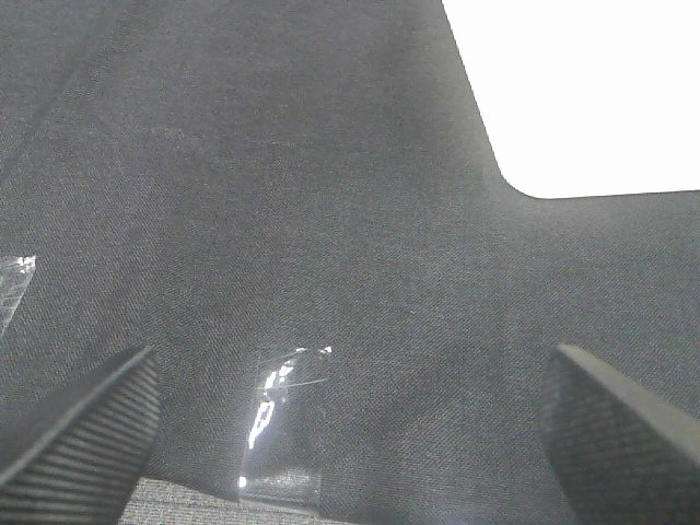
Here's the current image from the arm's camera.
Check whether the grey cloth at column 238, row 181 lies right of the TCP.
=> no
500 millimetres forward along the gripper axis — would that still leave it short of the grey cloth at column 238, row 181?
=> no
